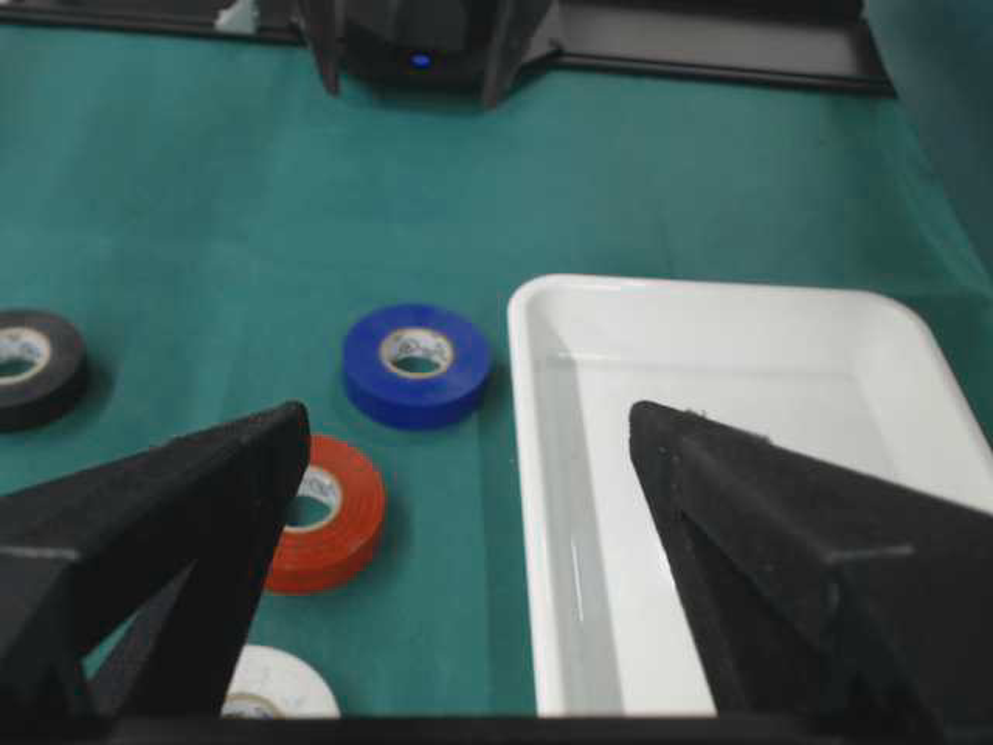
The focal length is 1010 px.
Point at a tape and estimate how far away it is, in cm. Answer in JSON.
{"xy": [415, 360], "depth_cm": 51.2}
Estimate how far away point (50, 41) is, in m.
0.698
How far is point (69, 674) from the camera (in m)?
0.084
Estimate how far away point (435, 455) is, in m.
0.475
